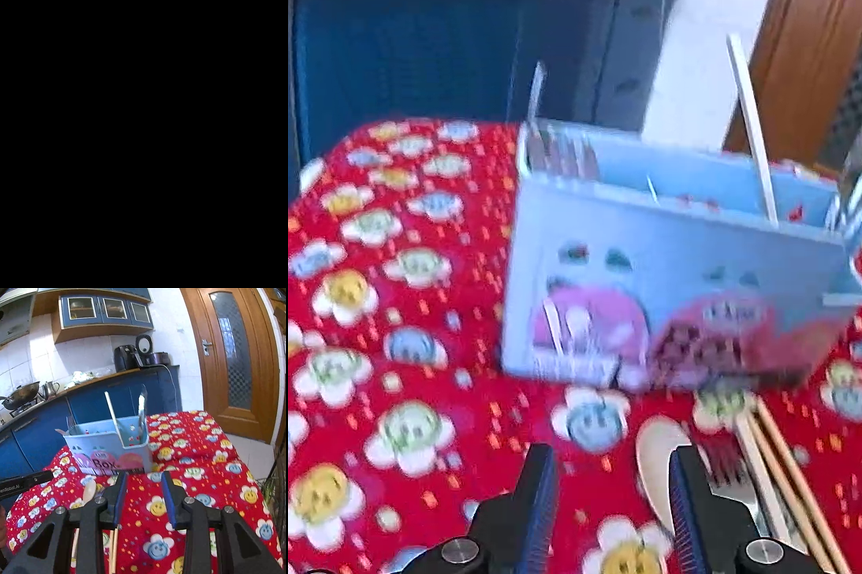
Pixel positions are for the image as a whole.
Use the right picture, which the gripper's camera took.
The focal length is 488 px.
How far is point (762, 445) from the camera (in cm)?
23.0
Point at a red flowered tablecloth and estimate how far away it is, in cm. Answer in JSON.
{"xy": [409, 235], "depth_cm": 30.7}
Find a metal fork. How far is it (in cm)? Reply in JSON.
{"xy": [728, 472], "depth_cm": 21.8}
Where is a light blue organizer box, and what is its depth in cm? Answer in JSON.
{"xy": [668, 274], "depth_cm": 20.4}
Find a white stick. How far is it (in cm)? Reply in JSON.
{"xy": [753, 125], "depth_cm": 23.0}
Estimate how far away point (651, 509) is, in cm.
20.1
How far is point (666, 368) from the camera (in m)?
0.245
